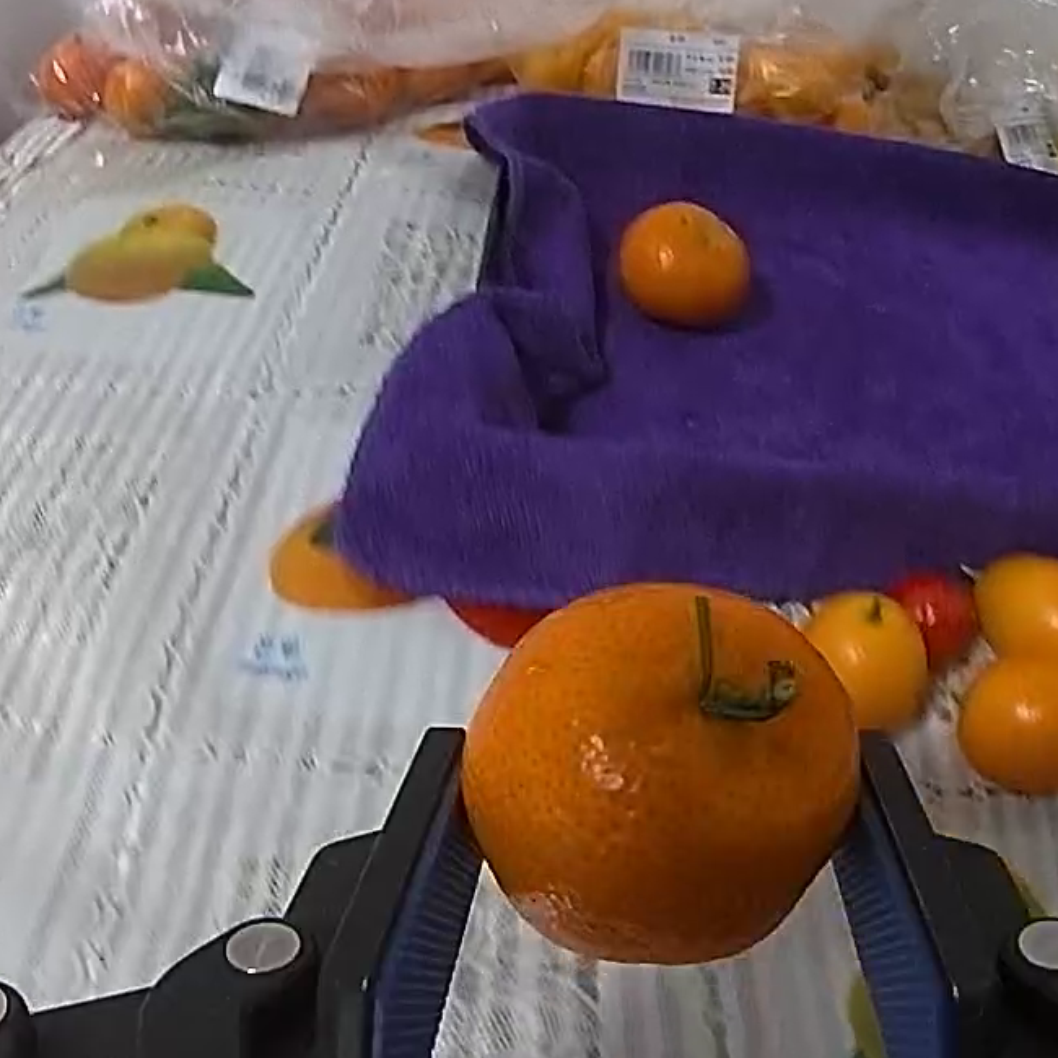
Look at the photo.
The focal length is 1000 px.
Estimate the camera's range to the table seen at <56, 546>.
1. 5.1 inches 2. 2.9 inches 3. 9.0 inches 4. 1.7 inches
3

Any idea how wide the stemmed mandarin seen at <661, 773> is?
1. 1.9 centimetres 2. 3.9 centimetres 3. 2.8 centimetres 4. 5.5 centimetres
2

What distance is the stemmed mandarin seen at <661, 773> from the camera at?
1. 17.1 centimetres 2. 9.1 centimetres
2

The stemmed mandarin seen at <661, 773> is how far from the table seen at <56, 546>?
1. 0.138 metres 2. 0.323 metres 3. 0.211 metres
3

